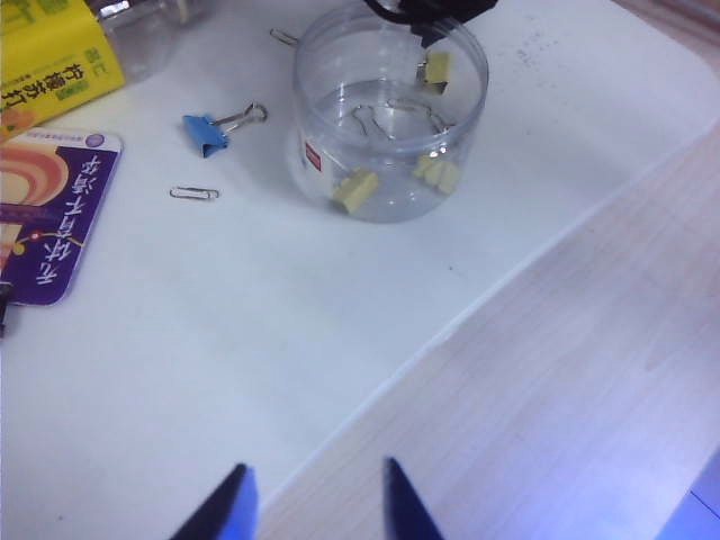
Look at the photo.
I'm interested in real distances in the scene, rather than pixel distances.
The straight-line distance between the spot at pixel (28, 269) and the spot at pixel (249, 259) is 11.0 centimeters.
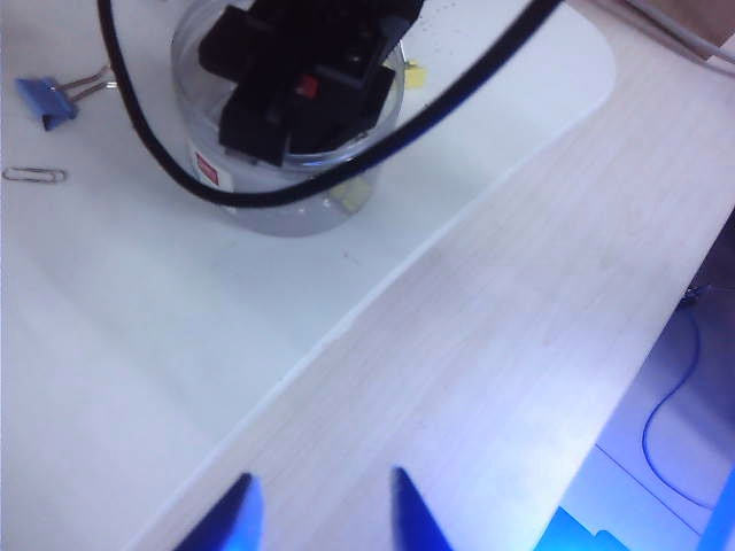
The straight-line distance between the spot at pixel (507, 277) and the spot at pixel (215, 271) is 19.1 centimeters.
